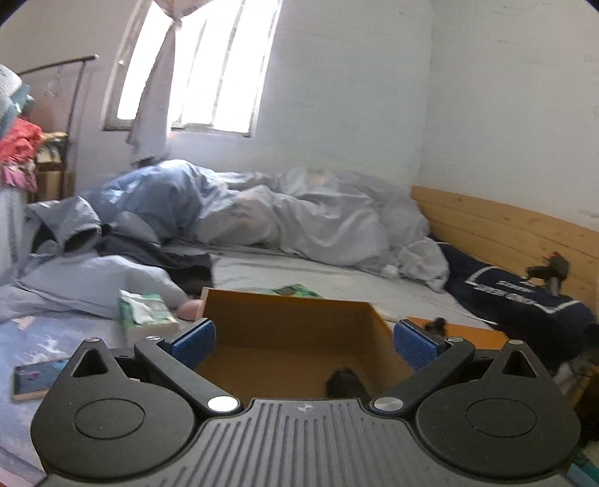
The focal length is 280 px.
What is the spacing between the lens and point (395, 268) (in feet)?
3.179

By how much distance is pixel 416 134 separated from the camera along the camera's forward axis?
147.7 centimetres

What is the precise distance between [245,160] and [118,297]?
1039mm

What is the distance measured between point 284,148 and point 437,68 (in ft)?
3.644

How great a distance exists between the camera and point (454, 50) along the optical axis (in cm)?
114.3

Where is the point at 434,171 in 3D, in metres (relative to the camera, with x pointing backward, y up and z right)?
(-1.424, 0.485, 0.711)

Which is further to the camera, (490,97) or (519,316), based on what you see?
(490,97)

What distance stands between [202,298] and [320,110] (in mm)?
1276

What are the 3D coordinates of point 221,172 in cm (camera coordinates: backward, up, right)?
(-121.2, 38.6, -39.9)

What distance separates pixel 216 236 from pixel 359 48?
1.308 metres

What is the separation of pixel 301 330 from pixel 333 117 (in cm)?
125.5

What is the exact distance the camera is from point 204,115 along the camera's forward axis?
49.33 inches

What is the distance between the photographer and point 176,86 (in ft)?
3.539

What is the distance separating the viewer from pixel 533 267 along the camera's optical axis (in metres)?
0.666

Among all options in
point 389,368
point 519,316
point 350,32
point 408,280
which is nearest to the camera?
point 389,368

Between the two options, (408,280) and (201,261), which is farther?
(408,280)

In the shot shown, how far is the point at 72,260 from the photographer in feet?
1.391

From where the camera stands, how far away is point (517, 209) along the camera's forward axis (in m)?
0.871

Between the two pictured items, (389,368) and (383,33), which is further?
(383,33)

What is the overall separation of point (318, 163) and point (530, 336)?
4.010 ft

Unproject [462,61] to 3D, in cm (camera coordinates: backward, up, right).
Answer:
(-110.4, 108.9, 86.4)

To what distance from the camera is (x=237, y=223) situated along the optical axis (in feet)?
2.974

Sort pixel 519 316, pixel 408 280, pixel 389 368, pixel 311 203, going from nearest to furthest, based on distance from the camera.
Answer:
pixel 389 368 < pixel 519 316 < pixel 408 280 < pixel 311 203
